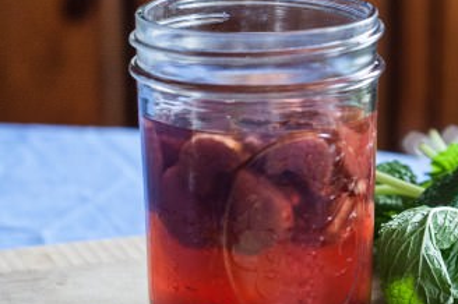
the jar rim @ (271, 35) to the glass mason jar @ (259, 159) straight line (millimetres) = 42
